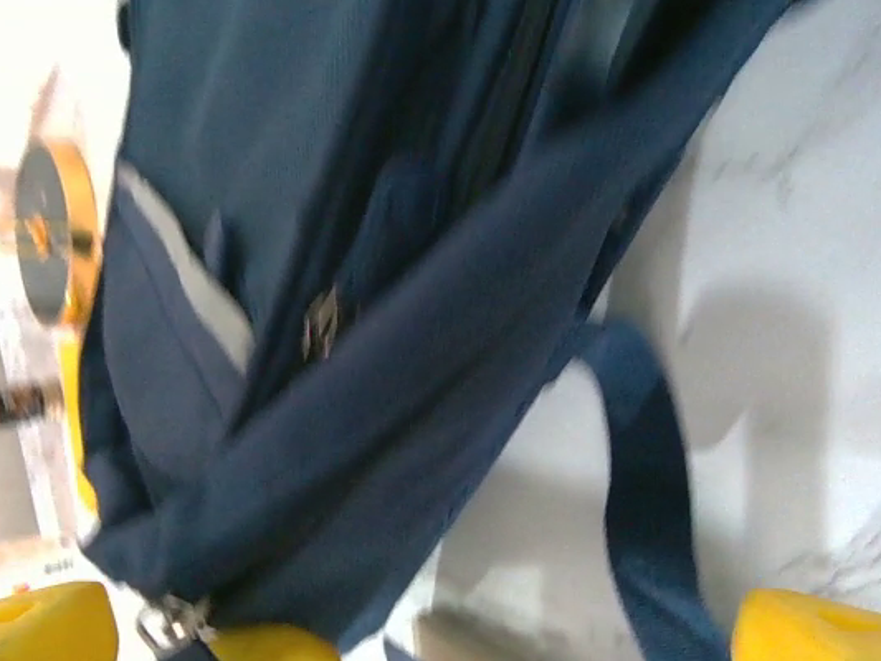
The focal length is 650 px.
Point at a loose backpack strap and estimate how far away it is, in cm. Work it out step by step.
Pixel: (645, 514)
Edges: (609, 557), (692, 536)
Size in pixels = sqrt((692 - 609)^2 + (557 - 536)^2) = 86 px
Physical size ≈ 2.4 cm
Distance = focal length * physical size / size in pixels = 650 * 2.4 / 86 = 18.1 cm
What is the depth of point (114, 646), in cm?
9.4
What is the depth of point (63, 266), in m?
0.497
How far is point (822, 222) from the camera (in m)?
0.153
